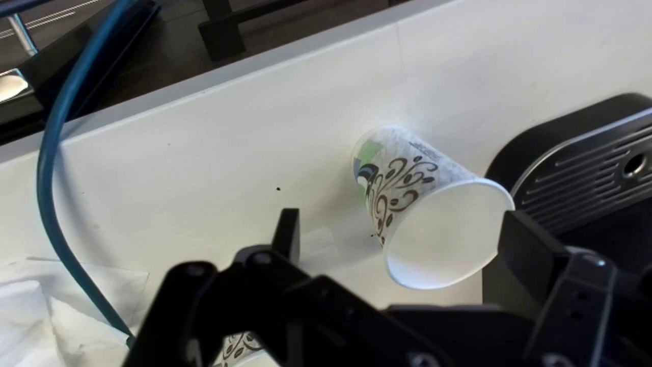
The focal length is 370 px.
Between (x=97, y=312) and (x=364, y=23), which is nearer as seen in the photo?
(x=364, y=23)

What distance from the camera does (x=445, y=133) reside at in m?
0.330

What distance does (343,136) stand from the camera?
0.304 m

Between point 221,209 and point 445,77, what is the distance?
0.213m

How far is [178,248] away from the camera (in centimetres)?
32.1

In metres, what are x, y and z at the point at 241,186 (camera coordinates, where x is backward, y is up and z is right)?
(-0.305, -0.002, -0.071)

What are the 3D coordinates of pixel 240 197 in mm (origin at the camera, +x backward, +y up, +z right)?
(-310, -11, -73)

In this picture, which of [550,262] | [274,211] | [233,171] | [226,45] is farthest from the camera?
[226,45]

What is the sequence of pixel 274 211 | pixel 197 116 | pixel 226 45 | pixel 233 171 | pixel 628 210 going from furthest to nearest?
pixel 628 210 > pixel 226 45 > pixel 274 211 > pixel 233 171 > pixel 197 116

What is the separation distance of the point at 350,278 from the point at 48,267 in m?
0.268

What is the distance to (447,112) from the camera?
1.049ft

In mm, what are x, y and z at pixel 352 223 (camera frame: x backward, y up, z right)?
(-358, -37, 22)

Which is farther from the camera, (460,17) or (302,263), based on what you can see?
(302,263)

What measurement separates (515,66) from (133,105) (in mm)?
301

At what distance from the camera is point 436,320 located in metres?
0.092

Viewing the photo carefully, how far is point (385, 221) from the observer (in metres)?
0.235

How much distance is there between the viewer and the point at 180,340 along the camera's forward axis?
0.082 meters

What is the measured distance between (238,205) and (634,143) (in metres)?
0.368

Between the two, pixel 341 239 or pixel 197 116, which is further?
pixel 341 239

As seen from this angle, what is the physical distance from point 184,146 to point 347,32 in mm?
145

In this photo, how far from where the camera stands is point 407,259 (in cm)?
24.4

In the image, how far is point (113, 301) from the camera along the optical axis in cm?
33.2

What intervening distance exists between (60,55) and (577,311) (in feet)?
1.321
